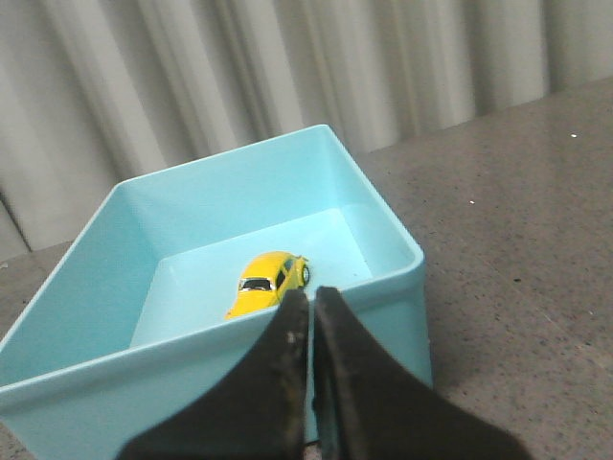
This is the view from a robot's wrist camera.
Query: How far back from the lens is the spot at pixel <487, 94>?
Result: 733 millimetres
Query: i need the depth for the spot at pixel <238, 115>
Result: 683 millimetres
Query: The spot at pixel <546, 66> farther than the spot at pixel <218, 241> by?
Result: 160 millimetres
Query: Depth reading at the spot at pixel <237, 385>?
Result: 69 millimetres
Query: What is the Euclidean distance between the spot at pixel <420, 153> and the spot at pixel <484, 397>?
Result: 435 millimetres
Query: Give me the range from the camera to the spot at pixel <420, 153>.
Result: 671 millimetres
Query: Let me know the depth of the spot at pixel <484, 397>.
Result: 285 millimetres
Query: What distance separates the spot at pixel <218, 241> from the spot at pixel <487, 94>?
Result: 475 millimetres
